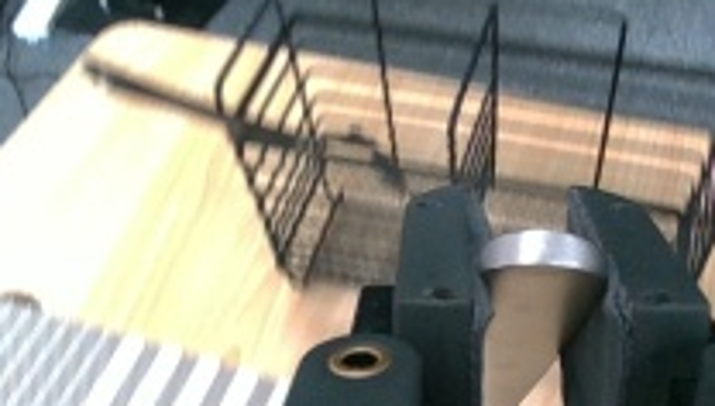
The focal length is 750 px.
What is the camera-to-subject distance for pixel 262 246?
441 millimetres

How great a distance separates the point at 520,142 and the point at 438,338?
388 mm

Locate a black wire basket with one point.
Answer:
(500, 122)

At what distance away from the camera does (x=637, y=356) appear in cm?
7.9

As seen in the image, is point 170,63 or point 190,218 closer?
point 190,218

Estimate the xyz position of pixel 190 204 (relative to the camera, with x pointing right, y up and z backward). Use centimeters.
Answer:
(-9.7, -0.2, -46.7)

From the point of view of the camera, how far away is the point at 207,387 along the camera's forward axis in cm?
38.9

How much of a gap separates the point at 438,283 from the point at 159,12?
1.64 metres

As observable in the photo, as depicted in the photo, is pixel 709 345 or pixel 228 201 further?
pixel 228 201

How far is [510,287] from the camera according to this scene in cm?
9.4

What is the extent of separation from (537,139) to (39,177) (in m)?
0.31

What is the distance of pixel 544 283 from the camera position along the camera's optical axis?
0.304ft

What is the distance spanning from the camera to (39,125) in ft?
1.75

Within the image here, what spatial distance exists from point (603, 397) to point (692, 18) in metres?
1.63

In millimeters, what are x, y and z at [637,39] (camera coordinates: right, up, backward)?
(576, 336, -1493)

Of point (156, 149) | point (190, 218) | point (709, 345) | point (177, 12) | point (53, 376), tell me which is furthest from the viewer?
point (177, 12)

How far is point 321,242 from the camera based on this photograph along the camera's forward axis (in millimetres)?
427

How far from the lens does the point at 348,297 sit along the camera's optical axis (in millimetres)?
409
